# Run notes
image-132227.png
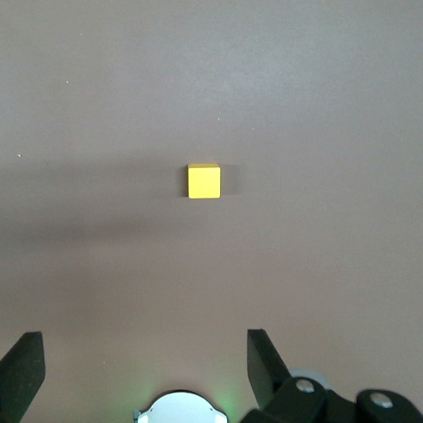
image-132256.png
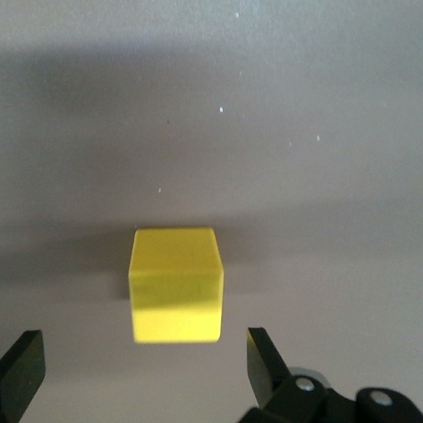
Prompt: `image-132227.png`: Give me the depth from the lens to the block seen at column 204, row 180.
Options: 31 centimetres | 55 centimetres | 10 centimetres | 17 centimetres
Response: 55 centimetres

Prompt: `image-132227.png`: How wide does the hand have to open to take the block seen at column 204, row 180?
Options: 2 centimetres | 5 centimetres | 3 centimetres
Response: 5 centimetres

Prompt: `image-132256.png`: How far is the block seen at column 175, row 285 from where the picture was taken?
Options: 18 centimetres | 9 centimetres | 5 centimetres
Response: 18 centimetres

